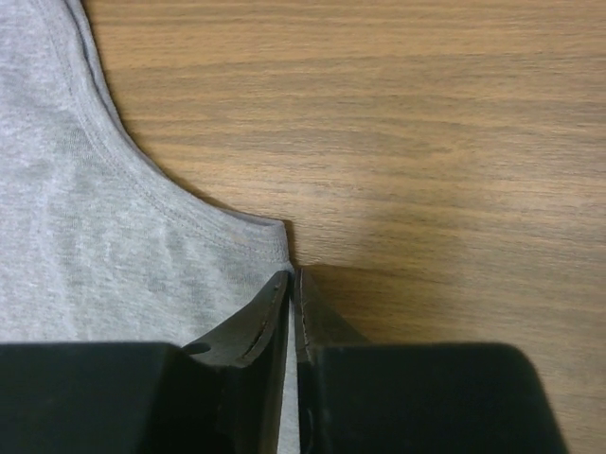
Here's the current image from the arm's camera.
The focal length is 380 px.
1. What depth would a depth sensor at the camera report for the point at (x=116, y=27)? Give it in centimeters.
16.3 cm
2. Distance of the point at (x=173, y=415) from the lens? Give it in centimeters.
3.1 cm
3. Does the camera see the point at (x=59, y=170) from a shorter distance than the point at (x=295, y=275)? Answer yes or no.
No
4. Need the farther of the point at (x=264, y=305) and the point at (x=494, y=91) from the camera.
The point at (x=494, y=91)
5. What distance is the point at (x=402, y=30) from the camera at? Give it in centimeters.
12.8 cm
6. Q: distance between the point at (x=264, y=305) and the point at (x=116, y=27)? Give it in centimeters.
14.4 cm
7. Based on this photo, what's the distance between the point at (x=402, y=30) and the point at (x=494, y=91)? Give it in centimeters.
3.7 cm
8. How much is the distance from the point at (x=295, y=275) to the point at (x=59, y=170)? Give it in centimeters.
13.0 cm
